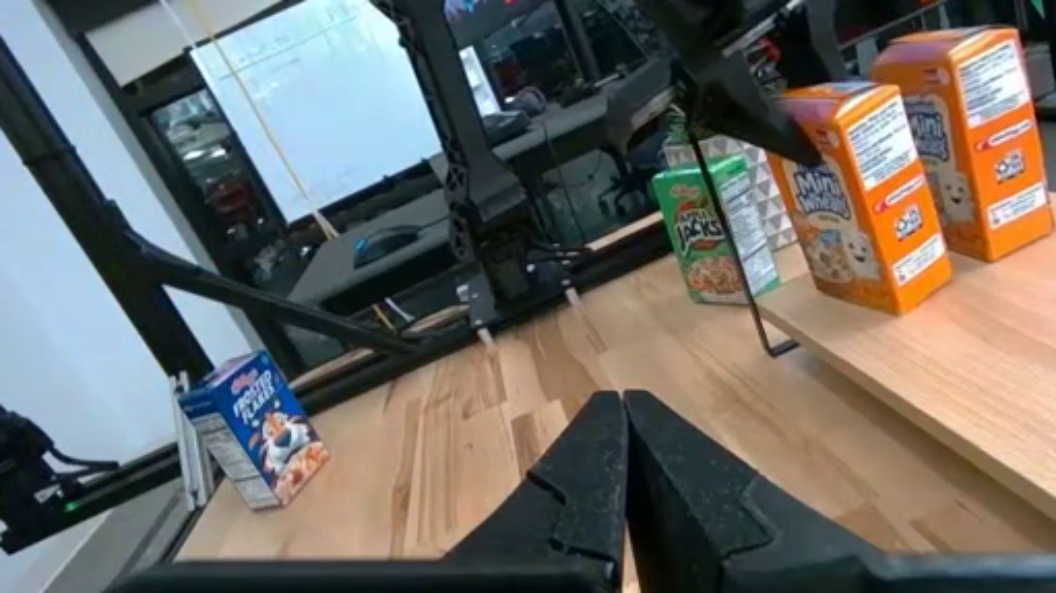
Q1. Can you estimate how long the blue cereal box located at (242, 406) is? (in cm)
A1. 12.9 cm

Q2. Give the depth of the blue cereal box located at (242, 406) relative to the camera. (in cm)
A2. 56.9 cm

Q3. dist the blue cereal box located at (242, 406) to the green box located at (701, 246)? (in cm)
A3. 41.8 cm

